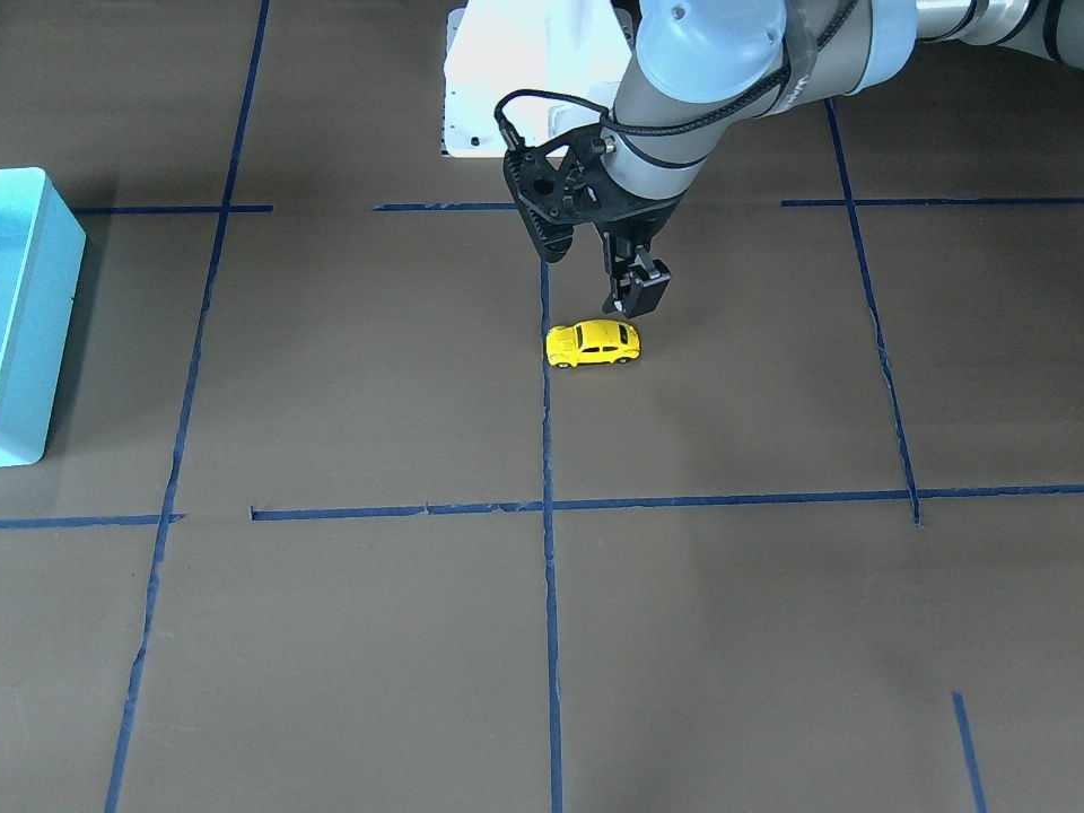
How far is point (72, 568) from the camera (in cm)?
78.4
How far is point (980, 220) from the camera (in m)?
1.016
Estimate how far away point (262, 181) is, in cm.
99.3
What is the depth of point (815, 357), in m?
0.924
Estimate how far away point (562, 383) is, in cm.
89.2
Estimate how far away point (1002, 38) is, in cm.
73.4
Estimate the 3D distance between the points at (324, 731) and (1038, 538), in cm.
76.1
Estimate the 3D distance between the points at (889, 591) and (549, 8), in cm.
75.2
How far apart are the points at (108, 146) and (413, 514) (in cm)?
65.7
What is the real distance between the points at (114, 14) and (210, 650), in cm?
91.4
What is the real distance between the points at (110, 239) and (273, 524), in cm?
43.6
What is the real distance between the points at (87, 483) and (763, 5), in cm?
79.8
